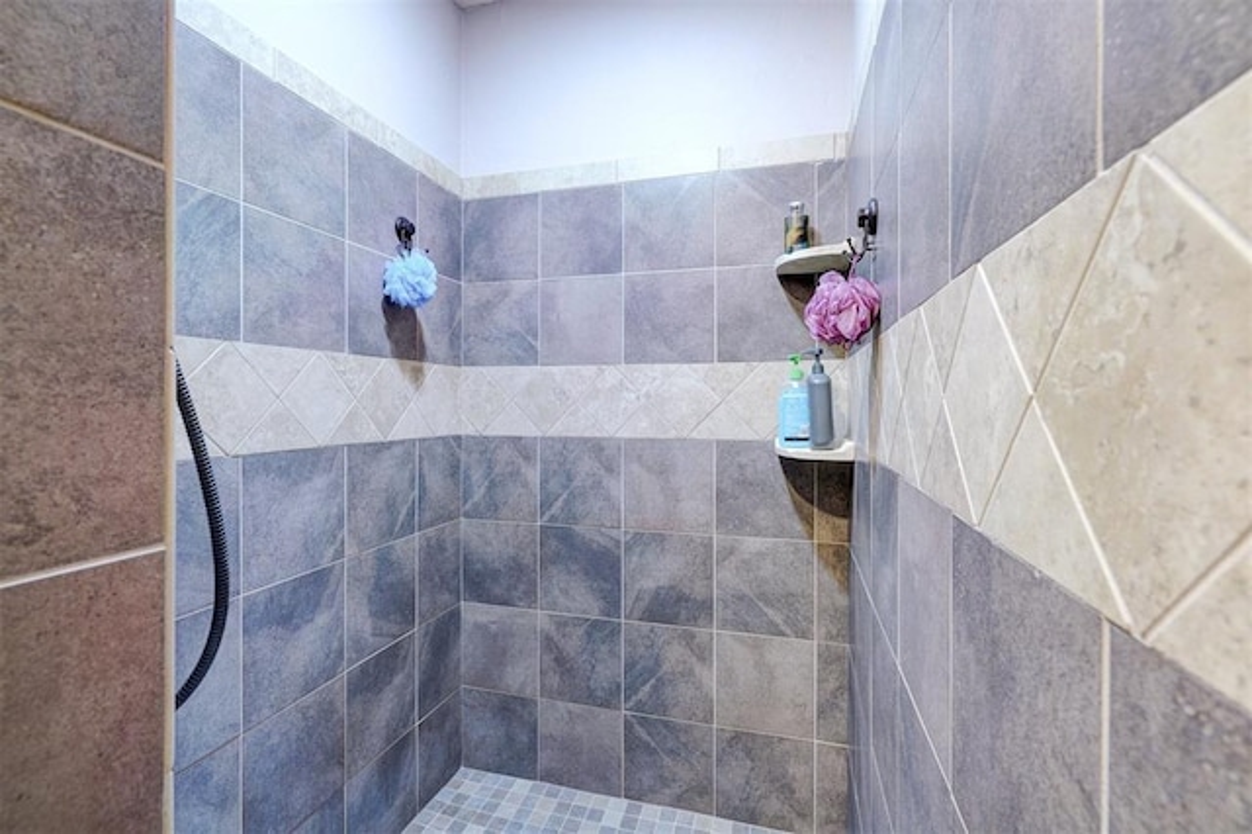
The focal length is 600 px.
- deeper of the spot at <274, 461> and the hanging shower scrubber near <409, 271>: The hanging shower scrubber near <409, 271>.
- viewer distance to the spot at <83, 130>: 0.46m.
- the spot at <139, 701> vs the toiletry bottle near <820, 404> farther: The toiletry bottle near <820, 404>.
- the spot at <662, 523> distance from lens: 1.58m.
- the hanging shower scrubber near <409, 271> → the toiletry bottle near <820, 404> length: 1.00m.
